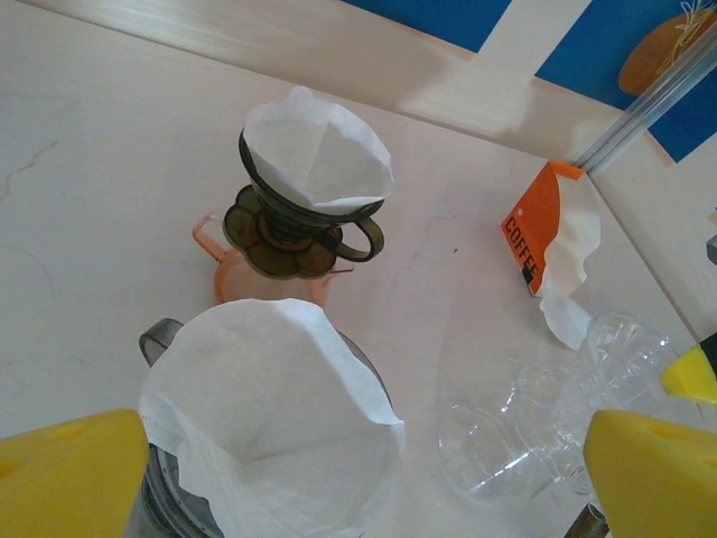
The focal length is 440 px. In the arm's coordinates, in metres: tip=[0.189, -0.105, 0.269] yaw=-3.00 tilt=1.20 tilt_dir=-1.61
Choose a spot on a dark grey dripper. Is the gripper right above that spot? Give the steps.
Dark grey dripper: at (157, 336)
Spot straight below the gripper: (254, 521)
Error right in the image ≈ -0.054 m
Error up in the image ≈ 0.063 m
Image right, in the arm's axes = (cos(yaw), sin(yaw)) = (cos(-3.00), sin(-3.00)) = (-0.990, -0.141)
Image up, in the arm's axes = (-sin(yaw), cos(yaw)) = (0.141, -0.990)
Move = error right × image right + error up × image up = -0.054 × (-0.990, -0.141) + 0.063 × (0.141, -0.990) = (0.062, -0.055) m
New position = tip + move = (0.189, -0.105) + (0.062, -0.055) = (0.251, -0.160) m
Distance to move = √(0.062² + (-0.055)²) = 0.083 m
Lined up (within 0.02 m)? 0.083 ≥ 0.02, so no
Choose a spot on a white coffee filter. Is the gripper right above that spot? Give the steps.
White coffee filter: at (269, 415)
Spot straight below the gripper: (254, 521)
Error right in the image ≈ 0.004 m
Error up in the image ≈ 0.049 m
Image right, in the arm's axes = (cos(yaw), sin(yaw)) = (cos(-3.00), sin(-3.00)) = (-0.990, -0.141)
Image up, in the arm's axes = (-sin(yaw), cos(yaw)) = (0.141, -0.990)
Move = error right × image right + error up × image up = 0.004 × (-0.990, -0.141) + 0.049 × (0.141, -0.990) = (0.003, -0.049) m
New position = tip + move = (0.189, -0.105) + (0.003, -0.049) = (0.192, -0.154) m
Distance to move = √(0.003² + (-0.049)²) = 0.049 m
Lined up (within 0.02 m)? 0.049 ≥ 0.02, so no
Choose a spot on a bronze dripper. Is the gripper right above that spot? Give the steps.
Bronze dripper: at (286, 230)
Spot straight below the gripper: (254, 521)
Error right in the image ≈ 0.002 m
Error up in the image ≈ 0.190 m
Image right, in the arm's axes = (cos(yaw), sin(yaw)) = (cos(-3.00), sin(-3.00)) = (-0.990, -0.141)
Image up, in the arm's axes = (-sin(yaw), cos(yaw)) = (0.141, -0.990)
Move = error right × image right + error up × image up = 0.002 × (-0.990, -0.141) + 0.190 × (0.141, -0.990) = (0.025, -0.188) m
New position = tip + move = (0.189, -0.105) + (0.025, -0.188) = (0.214, -0.293) m
Distance to move = √(0.025² + (-0.188)²) = 0.190 m
Lined up (within 0.02 m)? 0.190 ≥ 0.02, so no
